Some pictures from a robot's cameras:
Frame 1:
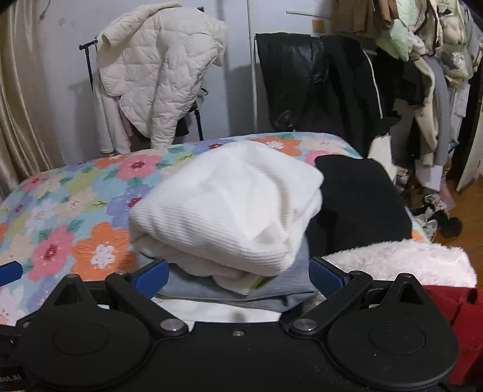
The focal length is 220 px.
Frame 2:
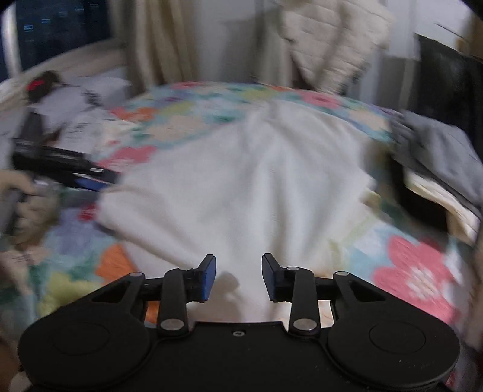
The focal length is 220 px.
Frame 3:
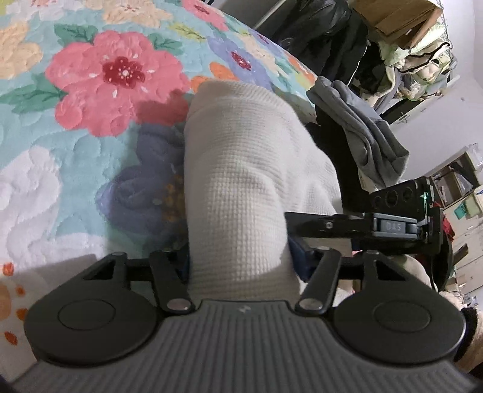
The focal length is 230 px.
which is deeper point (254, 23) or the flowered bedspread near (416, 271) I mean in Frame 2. The farther one is point (254, 23).
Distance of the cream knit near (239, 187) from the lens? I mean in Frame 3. The depth is 12.3 centimeters.
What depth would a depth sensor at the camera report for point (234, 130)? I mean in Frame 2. Depth: 43.1 centimeters.
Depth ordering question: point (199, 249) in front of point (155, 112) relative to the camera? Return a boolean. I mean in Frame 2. true
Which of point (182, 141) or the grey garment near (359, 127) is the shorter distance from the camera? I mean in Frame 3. Pretty sure it's point (182, 141).
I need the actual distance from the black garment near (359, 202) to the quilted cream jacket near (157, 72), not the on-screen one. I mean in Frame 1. Close to 89.2 centimeters.
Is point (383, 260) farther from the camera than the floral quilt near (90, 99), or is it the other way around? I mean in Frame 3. The floral quilt near (90, 99), it's more distant.
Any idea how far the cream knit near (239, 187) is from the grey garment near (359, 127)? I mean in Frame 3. They're about 28.9 centimeters apart.
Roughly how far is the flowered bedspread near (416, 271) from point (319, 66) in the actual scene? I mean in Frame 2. Roughly 100.2 centimeters in a straight line.
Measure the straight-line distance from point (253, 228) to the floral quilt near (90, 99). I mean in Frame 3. Straight line: 17.2 centimeters.
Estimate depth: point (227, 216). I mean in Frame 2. 26.8 centimeters.
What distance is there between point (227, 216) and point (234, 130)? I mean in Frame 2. Roughly 23.2 centimeters in a straight line.
